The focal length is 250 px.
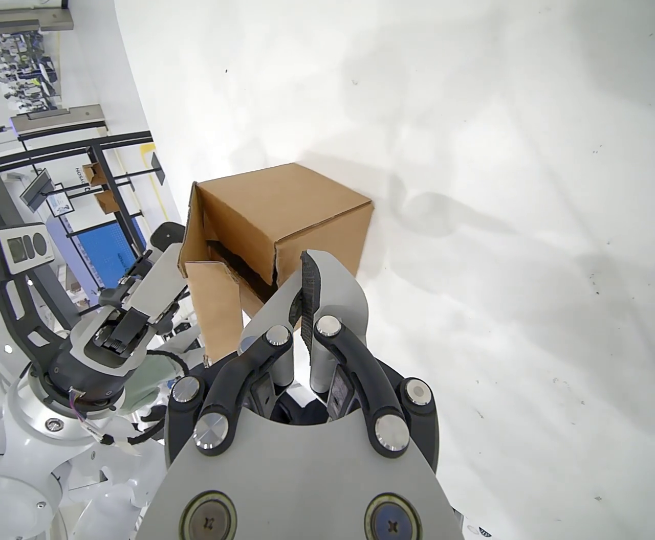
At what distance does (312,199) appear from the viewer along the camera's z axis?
6.00 inches

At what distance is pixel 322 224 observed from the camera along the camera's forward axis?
0.13 meters

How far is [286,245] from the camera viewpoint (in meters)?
0.12

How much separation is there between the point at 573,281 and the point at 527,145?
63 mm

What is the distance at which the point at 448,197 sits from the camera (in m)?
0.12

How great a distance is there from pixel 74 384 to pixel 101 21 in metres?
3.61

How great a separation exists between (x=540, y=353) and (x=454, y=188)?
0.10m

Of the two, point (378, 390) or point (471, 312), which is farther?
point (471, 312)

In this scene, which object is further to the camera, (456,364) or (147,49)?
(147,49)

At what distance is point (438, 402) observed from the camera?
193 mm

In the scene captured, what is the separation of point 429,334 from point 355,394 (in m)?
0.12

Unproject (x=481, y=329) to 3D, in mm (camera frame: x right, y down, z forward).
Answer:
(100, 37, 142)

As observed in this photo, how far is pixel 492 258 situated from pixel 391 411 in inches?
4.04

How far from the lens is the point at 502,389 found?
0.15 metres

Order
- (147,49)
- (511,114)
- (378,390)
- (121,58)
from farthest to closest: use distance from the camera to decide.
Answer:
(121,58), (147,49), (511,114), (378,390)

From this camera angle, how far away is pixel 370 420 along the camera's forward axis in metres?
0.06

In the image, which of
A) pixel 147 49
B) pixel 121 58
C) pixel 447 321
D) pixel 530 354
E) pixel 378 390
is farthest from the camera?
pixel 121 58

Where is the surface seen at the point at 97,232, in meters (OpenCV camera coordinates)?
(-3.233, -0.518, 3.661)

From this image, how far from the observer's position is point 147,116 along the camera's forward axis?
37.3cm

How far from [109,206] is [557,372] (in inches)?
57.12

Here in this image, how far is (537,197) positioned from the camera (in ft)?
0.32

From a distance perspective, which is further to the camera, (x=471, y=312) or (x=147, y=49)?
(x=147, y=49)

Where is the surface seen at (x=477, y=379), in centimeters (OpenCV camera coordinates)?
(10.9, 7.5, 15.8)
